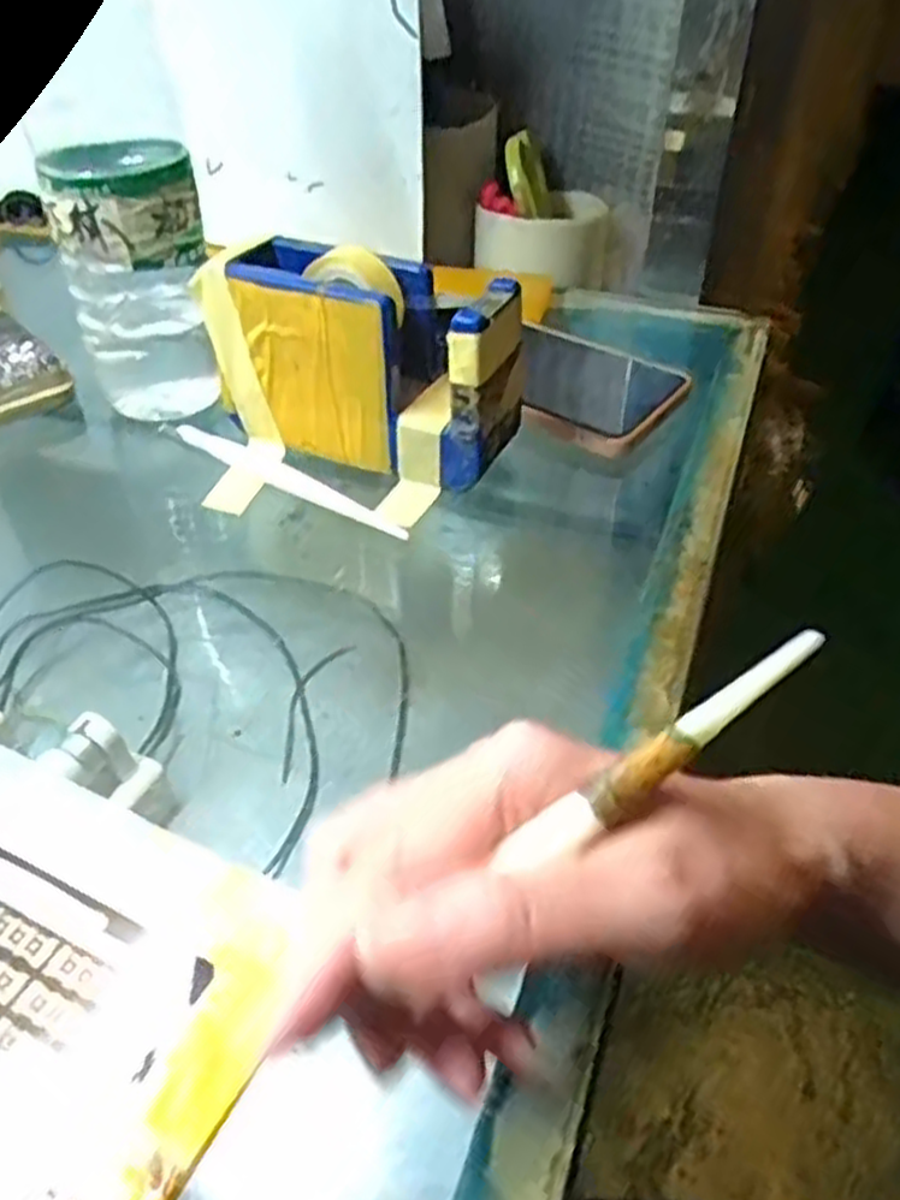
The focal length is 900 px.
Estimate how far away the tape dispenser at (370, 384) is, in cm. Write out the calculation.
Endpoints: (193, 292), (549, 292)
Real size: about 15.4 cm
Apparent size = 549 - 193 = 356 px
Depth = focal length * real size / apparent size = 900 * 15.4 / 356 = 38.9 cm
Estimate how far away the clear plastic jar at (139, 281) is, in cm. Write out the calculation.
Endpoints: (109, 142), (164, 423)
Real size: about 13.1 cm
Apparent size = sqrt((164 - 109)^2 + (423 - 142)^2) = 286 px
Depth = focal length * real size / apparent size = 900 * 13.1 / 286 = 41.2 cm
